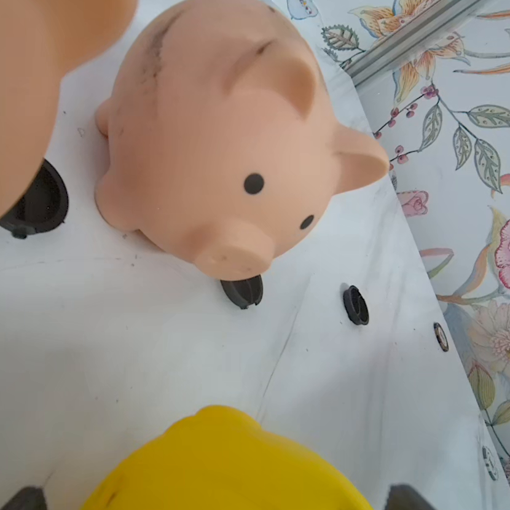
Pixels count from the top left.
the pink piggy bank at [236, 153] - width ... 0.106 m
